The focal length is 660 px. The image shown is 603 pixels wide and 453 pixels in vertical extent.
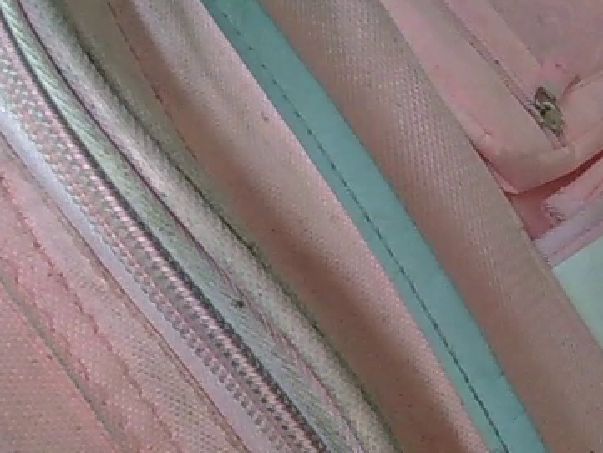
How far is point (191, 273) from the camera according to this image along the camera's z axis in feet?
0.326

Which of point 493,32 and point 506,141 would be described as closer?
point 506,141

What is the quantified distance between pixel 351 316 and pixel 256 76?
4.8 centimetres

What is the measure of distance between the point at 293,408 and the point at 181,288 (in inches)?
0.95

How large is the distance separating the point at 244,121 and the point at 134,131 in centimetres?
2.5

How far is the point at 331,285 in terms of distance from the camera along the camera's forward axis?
0.121m

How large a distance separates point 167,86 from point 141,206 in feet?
0.100

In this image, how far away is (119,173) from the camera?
4.05 inches

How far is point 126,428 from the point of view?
11.0 cm

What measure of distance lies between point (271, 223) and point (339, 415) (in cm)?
4.1

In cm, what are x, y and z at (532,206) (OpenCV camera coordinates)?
(8.0, -0.7, 22.4)

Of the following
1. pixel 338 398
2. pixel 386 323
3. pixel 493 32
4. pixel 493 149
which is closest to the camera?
pixel 338 398

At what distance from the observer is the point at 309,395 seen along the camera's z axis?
0.095 metres

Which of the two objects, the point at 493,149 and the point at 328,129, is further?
the point at 493,149

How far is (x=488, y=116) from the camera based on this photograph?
0.727ft

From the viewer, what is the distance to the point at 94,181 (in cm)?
10.3

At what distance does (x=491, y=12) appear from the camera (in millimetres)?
247

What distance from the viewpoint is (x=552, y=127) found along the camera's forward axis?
0.744 feet

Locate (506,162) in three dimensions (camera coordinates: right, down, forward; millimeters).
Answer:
(69, -21, 217)

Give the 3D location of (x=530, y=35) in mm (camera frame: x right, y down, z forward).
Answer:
(86, -72, 247)

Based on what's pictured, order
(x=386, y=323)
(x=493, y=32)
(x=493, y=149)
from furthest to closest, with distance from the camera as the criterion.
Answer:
1. (x=493, y=32)
2. (x=493, y=149)
3. (x=386, y=323)

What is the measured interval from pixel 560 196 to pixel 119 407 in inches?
6.62

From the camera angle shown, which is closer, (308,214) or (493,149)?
(308,214)
